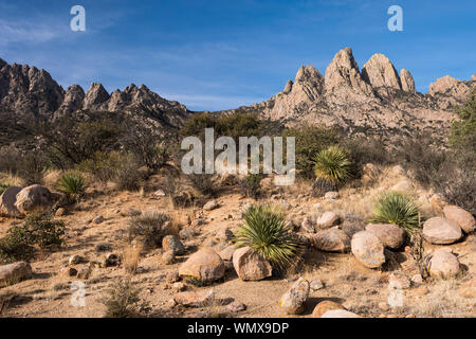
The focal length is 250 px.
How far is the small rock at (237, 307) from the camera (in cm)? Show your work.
Edge pixels: (226, 306), (246, 306)
Actual size ≈ 33.8 cm
Size in pixels = 246 − 226 = 20 px
Depth = focal length × actual size ÷ size in pixels = 250 × 33.8 ÷ 20 = 422.5 cm
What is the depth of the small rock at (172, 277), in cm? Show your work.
Edge pixels: (165, 278), (180, 278)
Actual size ≈ 30.8 cm
Size in pixels = 180 − 165 = 15 px
Depth = focal length × actual size ÷ size in pixels = 250 × 30.8 ÷ 15 = 513.3 cm
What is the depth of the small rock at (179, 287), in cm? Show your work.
Edge pixels: (171, 286), (186, 286)
Actual size ≈ 29.7 cm
Size in pixels = 186 − 171 = 15 px
Depth = focal length × actual size ÷ size in pixels = 250 × 29.7 ÷ 15 = 495.0 cm
